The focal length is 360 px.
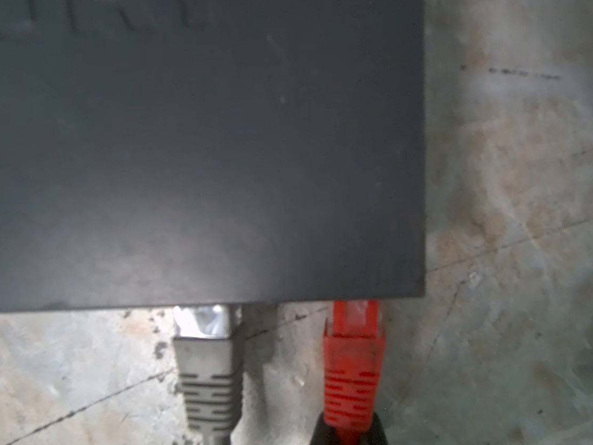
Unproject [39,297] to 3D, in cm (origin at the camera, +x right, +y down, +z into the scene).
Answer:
(-4.8, 1.3, 7.6)

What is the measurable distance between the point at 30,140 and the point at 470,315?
99 millimetres

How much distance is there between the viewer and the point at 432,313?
87mm

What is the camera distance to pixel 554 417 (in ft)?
0.28

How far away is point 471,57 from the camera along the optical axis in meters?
0.08

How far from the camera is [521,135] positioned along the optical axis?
0.08 m

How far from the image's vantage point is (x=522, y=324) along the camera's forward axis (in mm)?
84

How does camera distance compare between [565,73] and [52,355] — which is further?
[52,355]

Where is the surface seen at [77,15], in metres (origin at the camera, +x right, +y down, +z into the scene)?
(-0.036, -0.033, 0.067)

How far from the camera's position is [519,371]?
8.6cm

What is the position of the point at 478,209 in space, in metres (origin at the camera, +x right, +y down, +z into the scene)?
(0.044, -0.003, 0.081)

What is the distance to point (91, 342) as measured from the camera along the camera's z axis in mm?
103

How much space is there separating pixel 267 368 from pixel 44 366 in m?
0.06

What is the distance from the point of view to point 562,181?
0.252 feet

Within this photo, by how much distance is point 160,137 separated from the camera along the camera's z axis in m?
0.07

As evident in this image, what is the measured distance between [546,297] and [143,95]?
98 mm

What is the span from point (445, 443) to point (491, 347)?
0.094 ft

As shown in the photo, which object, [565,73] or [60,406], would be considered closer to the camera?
[565,73]

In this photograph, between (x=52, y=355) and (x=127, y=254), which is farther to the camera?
(x=52, y=355)

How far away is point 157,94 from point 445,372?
0.290 feet

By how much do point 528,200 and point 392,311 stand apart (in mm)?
41
